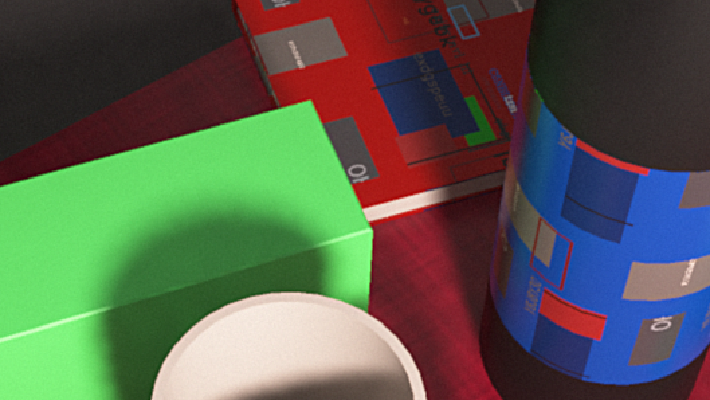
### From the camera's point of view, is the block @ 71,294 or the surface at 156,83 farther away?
The surface at 156,83.

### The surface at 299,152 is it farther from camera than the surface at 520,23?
Nope.

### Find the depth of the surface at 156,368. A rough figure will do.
51 centimeters.

